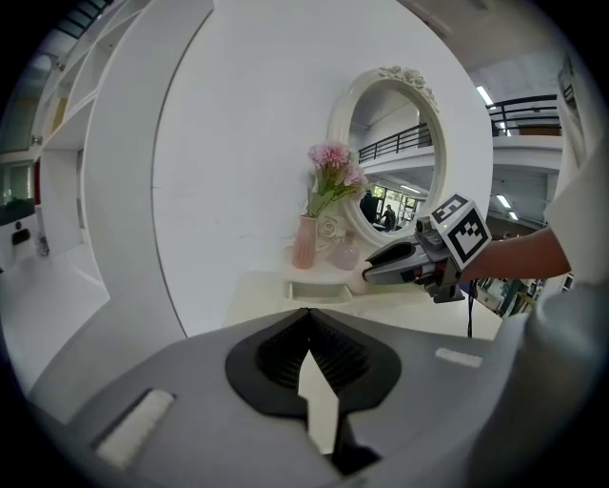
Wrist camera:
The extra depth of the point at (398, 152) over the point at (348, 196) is 315.6cm.
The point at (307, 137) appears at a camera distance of 36.7cm.
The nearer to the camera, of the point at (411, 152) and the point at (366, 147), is the point at (411, 152).
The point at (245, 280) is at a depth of 42.0cm.
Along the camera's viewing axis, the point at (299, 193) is 42.0cm out.
